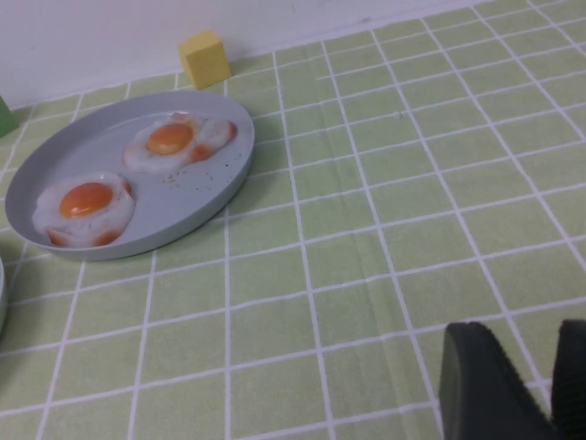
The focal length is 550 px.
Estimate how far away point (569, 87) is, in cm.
40.6
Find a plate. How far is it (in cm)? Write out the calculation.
Location: (179, 199)
Edges: (13, 228), (253, 124)
Apparent size = √((253 − 13)² + (228 − 124)²) = 262 px
Real size ≈ 18.3 cm
Depth = focal length × real size ÷ apparent size = 550 × 18.3 ÷ 262 = 38.4 cm
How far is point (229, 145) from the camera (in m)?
0.427
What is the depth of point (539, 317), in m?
0.274
